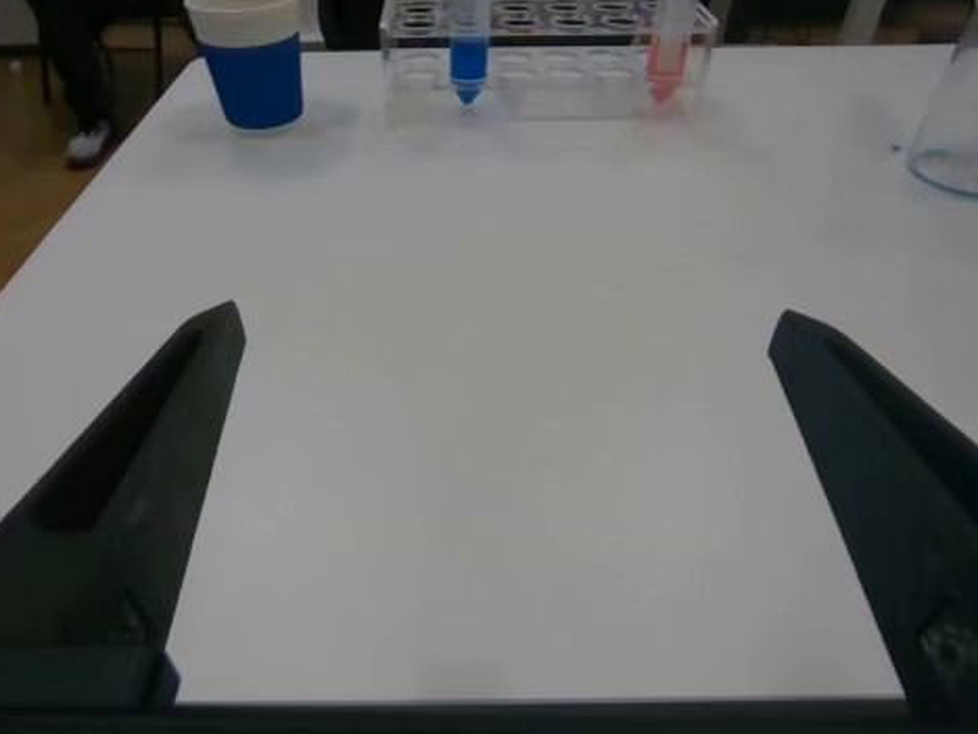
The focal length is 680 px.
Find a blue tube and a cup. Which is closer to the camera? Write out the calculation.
Blue tube: pixel (467, 47), depth ~ 47.9 cm
Cup: pixel (243, 13), depth ~ 43.3 cm
Comparison: 43.3 < 47.9
Answer: cup
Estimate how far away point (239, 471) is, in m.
0.277
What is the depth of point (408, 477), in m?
0.274
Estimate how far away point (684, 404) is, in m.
0.300
